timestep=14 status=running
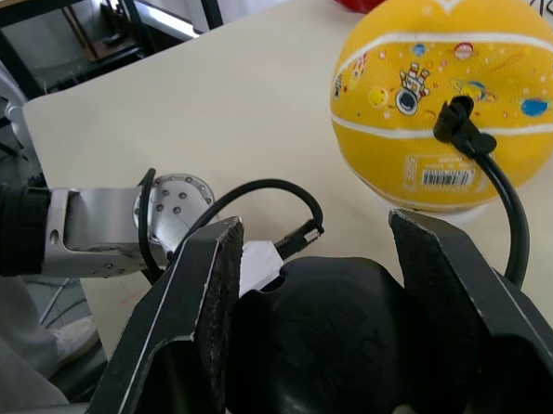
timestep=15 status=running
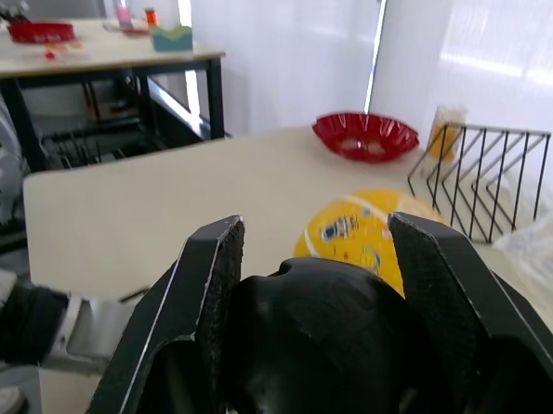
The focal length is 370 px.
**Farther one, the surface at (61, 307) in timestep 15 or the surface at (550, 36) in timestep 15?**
the surface at (550, 36) in timestep 15

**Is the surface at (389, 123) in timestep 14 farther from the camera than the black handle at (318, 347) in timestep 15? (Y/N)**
Y

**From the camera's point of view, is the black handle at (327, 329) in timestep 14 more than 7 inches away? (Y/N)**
N

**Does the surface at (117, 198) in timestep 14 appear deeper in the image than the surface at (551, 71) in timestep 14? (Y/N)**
Y

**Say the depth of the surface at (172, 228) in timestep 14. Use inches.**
around 9.7 inches

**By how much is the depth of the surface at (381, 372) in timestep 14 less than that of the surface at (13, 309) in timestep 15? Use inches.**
8.3 inches

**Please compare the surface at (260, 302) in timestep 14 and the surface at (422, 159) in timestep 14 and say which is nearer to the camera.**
the surface at (260, 302) in timestep 14

